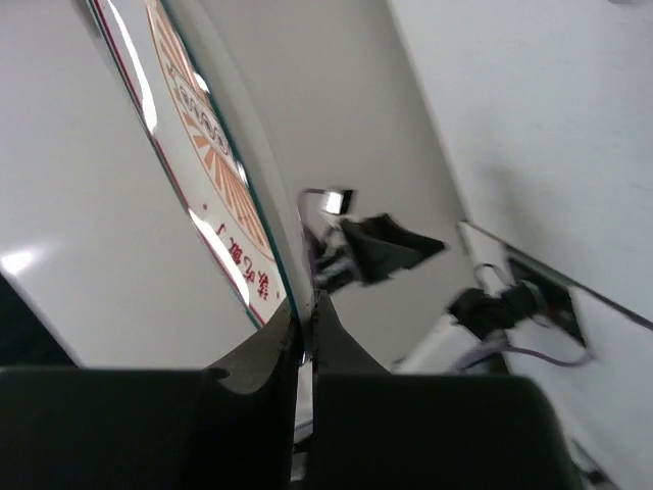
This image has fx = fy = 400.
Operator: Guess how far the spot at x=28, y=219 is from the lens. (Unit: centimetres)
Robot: 83.0 centimetres
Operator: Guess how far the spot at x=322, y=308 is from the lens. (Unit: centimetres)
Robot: 11.9 centimetres
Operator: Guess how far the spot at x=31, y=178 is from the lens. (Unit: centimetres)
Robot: 80.8 centimetres
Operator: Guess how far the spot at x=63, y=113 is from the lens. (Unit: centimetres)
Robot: 78.3 centimetres
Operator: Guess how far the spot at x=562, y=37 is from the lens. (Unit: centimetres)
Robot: 36.5 centimetres
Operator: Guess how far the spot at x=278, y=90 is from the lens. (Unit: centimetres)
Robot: 83.9 centimetres
